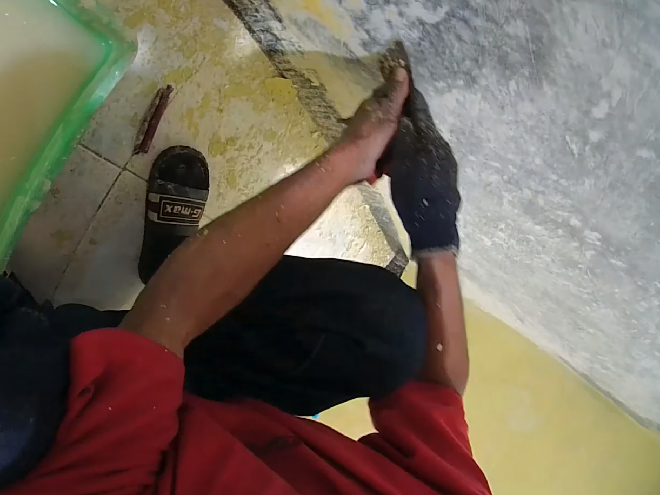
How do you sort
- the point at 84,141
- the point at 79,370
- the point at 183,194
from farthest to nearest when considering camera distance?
the point at 183,194
the point at 84,141
the point at 79,370

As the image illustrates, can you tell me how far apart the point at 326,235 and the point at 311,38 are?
61.5 cm

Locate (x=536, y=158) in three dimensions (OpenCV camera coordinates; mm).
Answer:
(262, -101, 341)

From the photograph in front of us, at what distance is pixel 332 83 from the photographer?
1.608 feet

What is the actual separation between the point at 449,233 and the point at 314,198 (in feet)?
0.42

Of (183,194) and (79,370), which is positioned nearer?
(79,370)

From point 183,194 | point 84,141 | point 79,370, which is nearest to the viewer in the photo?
point 79,370

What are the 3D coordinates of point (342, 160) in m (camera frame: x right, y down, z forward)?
(0.014, -0.081, 0.308)

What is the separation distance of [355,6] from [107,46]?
0.897ft

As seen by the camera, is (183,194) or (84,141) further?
(183,194)

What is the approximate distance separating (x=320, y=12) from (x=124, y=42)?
23.2cm

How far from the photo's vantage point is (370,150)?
0.32 meters

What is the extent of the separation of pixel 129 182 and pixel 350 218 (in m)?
0.70

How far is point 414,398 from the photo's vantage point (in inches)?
12.06

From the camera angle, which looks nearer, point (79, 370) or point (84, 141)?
point (79, 370)

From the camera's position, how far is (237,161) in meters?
0.57

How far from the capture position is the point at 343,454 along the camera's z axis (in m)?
0.22

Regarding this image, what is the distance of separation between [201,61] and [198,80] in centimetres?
3.2

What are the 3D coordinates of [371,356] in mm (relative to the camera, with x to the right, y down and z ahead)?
(38, 91, 269)

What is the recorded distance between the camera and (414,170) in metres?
0.29

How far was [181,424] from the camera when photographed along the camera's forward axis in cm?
18.4

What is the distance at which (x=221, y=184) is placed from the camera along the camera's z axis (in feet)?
1.86

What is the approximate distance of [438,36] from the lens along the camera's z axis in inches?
10.71
